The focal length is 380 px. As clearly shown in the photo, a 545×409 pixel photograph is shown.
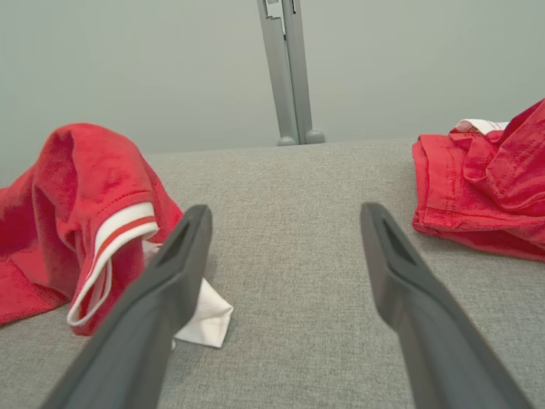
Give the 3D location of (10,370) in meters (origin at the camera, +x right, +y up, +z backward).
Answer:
(-0.160, -0.102, -0.233)

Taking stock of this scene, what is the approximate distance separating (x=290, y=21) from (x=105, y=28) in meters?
0.338

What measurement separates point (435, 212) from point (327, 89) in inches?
19.78

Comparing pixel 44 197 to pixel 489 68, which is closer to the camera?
pixel 44 197

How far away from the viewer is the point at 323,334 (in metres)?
0.218

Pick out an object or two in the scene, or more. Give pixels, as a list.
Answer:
- red garment (34,249)

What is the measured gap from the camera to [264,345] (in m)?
0.217

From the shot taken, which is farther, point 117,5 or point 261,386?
point 117,5

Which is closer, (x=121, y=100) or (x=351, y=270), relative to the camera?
(x=351, y=270)

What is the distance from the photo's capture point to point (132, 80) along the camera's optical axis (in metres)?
0.721

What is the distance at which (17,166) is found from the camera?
540 mm

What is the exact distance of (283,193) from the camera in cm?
33.9

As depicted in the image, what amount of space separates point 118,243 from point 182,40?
0.595 metres

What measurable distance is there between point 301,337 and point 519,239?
14.6cm

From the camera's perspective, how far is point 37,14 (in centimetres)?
67.4

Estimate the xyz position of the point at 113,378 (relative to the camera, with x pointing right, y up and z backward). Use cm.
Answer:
(-2.5, -2.8, -6.2)

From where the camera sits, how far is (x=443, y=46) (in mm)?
624

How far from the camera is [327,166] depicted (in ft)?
1.244
